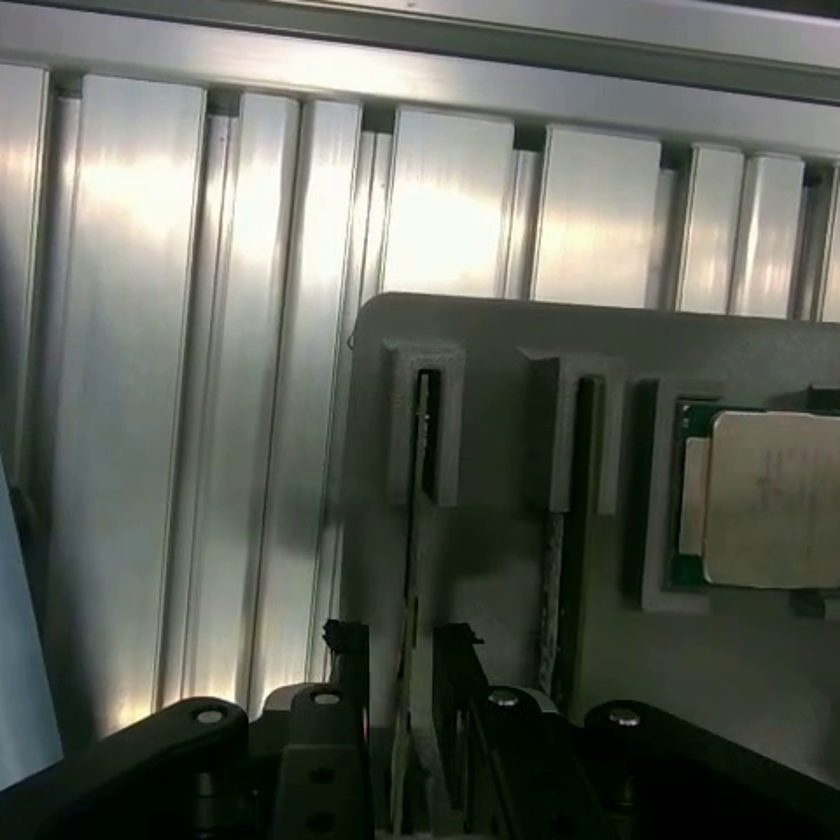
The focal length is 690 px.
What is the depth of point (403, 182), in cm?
17.8
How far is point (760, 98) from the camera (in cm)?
18.3
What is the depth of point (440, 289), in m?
0.180
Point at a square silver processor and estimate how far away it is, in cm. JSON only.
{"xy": [777, 489], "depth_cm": 16.6}
